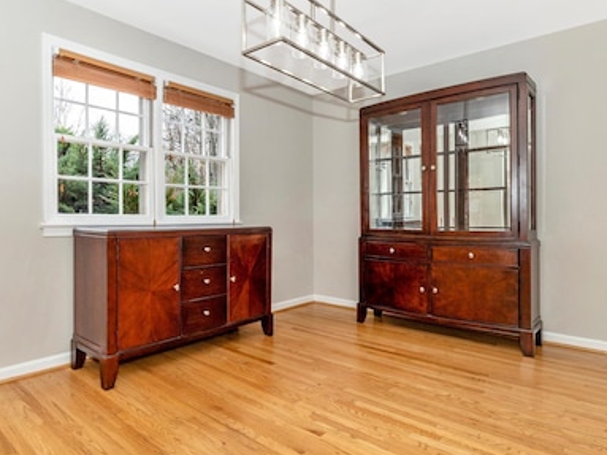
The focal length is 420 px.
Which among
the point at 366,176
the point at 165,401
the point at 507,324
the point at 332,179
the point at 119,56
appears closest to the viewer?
the point at 165,401

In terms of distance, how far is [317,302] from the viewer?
4.80 m

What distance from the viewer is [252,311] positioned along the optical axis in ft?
10.7

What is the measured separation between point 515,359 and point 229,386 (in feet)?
6.52

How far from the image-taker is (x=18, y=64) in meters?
2.23

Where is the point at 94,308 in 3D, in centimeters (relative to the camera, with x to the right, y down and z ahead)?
(-125, 48, 235)

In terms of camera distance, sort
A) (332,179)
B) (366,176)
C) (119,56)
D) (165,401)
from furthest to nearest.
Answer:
1. (332,179)
2. (366,176)
3. (119,56)
4. (165,401)

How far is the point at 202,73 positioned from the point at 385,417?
9.36ft

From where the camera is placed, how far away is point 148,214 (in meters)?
3.07

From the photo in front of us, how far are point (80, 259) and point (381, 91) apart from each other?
2.09 m

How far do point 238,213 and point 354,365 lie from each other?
1.68 meters

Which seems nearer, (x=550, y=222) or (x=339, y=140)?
(x=550, y=222)

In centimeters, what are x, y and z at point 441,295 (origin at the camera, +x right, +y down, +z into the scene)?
(101, 51, 353)

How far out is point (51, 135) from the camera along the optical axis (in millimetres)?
2400

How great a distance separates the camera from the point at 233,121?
3797 millimetres

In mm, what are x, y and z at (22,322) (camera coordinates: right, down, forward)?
(-1695, 576, 2302)

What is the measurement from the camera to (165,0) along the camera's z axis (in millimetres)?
2598

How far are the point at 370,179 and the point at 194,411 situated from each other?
2.57m

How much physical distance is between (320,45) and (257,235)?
1.58 meters

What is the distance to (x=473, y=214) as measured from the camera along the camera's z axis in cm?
353

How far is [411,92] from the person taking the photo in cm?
428

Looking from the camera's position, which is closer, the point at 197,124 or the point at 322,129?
the point at 197,124

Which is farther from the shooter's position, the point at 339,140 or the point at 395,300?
the point at 339,140
